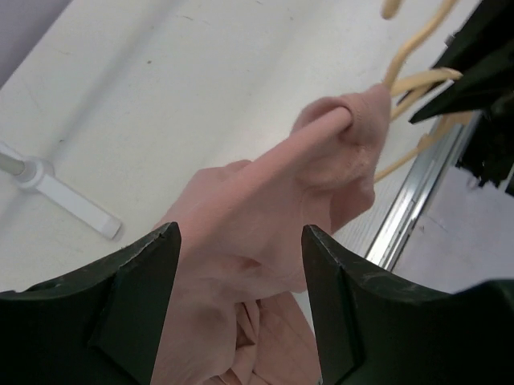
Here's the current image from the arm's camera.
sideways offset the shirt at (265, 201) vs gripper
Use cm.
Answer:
Right by 1.4 centimeters
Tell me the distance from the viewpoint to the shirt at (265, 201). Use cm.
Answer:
19.6 centimeters
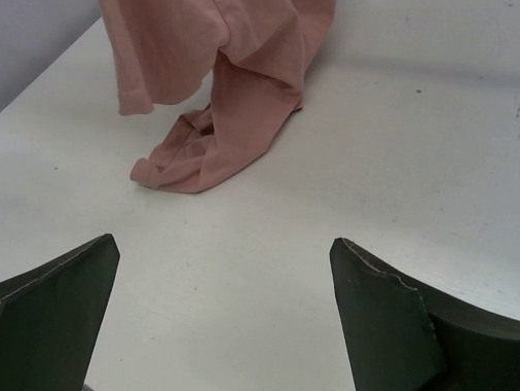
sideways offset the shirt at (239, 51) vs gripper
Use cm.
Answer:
Right by 0.4 centimeters
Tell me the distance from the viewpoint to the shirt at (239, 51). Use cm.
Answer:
40.6 centimeters
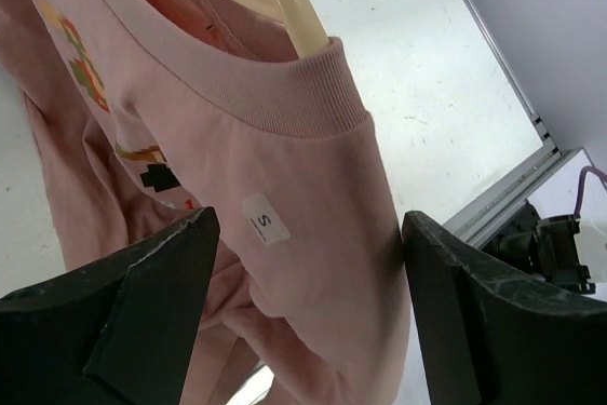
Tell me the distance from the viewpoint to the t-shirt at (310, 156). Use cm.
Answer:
12.5 centimeters
